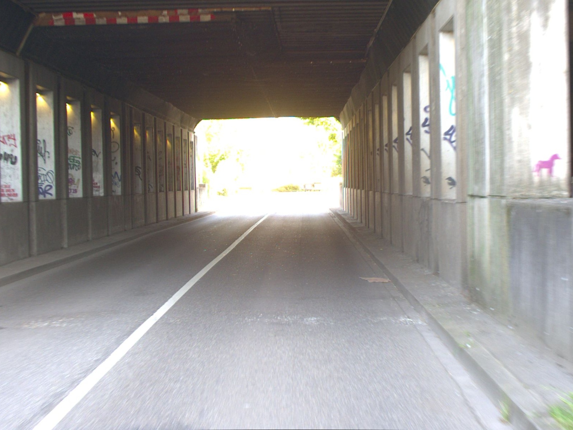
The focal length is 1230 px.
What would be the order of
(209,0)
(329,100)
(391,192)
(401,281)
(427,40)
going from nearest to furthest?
1. (401,281)
2. (427,40)
3. (209,0)
4. (391,192)
5. (329,100)

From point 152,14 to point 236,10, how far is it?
1.61 metres

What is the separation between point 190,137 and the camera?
53.0 m

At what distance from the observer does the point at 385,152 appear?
3248 cm

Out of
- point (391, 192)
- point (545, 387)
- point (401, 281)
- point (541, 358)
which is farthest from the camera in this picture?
point (391, 192)

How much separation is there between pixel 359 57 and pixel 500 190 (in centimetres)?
2208

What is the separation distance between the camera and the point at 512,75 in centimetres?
1157

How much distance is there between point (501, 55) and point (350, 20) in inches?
543

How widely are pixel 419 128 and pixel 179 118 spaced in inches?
1097

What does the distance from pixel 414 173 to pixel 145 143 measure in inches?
712

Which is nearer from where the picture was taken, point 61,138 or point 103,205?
point 61,138

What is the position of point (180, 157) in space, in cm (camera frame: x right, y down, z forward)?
(-431, -233, 4984)

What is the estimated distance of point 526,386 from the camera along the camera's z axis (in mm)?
8466

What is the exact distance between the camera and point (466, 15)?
14.9 meters

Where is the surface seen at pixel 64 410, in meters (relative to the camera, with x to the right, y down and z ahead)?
(-1.51, 1.33, 8.39)

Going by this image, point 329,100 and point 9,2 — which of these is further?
point 329,100

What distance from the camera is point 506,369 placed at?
927 centimetres

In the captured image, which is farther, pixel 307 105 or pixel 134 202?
pixel 307 105

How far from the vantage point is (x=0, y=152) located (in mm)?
21213

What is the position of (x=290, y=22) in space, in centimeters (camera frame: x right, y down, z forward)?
(8, -399, 2551)

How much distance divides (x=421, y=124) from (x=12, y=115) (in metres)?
7.70

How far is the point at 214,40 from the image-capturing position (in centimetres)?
2662

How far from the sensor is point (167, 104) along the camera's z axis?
146ft
